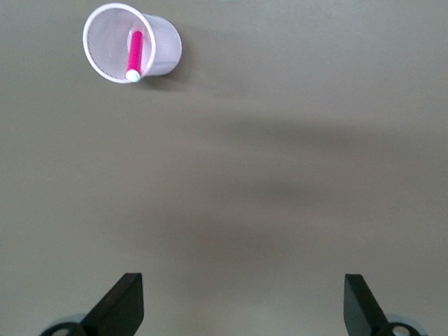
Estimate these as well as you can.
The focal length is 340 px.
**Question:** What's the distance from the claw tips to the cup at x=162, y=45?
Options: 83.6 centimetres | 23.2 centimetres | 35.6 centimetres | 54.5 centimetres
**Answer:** 35.6 centimetres

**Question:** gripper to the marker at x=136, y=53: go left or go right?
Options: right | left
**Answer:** left

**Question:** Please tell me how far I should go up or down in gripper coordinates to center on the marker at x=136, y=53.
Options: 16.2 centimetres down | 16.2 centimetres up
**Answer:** 16.2 centimetres up

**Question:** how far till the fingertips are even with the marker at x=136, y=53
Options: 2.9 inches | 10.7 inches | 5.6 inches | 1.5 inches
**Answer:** 10.7 inches

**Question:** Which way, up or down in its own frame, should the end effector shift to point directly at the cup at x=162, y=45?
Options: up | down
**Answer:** up

